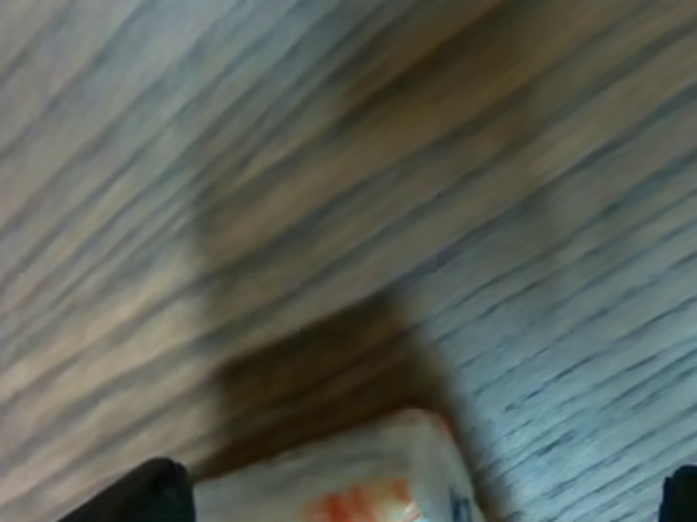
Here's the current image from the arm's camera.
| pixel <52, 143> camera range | 12 centimeters |
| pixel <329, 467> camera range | 13 centimeters |
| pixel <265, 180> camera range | 12 centimeters |
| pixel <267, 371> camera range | 13 centimeters |
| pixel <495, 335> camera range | 12 centimeters |
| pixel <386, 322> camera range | 13 centimeters |
